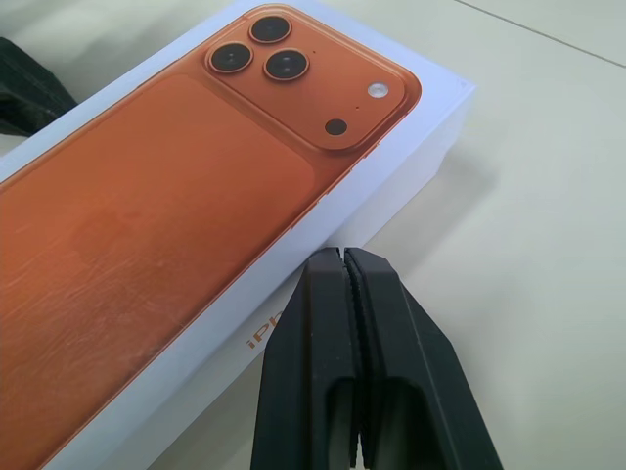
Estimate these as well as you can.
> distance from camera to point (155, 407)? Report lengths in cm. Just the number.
7.8
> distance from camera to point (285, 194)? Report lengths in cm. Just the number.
9.9
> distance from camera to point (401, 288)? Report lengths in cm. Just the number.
7.3
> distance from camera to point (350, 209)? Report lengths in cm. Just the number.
9.6
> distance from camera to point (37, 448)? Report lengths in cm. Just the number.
7.5
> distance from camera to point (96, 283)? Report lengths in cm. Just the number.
9.1
